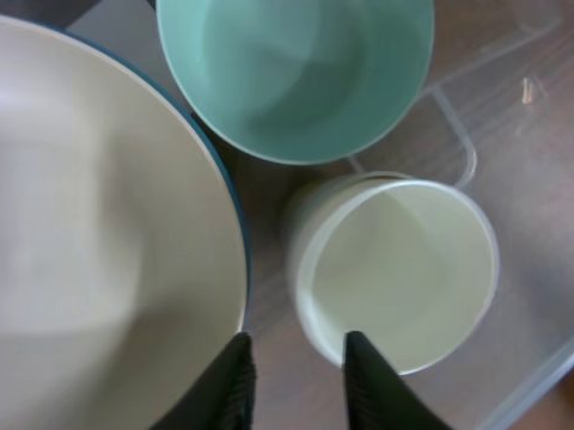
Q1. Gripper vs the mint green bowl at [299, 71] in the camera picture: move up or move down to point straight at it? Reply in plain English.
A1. Should be up.

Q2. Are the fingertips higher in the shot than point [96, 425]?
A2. Yes.

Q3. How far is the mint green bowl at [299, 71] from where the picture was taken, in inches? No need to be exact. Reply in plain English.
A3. Looks like 8 inches.

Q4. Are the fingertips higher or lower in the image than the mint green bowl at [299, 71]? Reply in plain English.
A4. In the image, the fingertips appear lower than the mint green bowl at [299, 71].

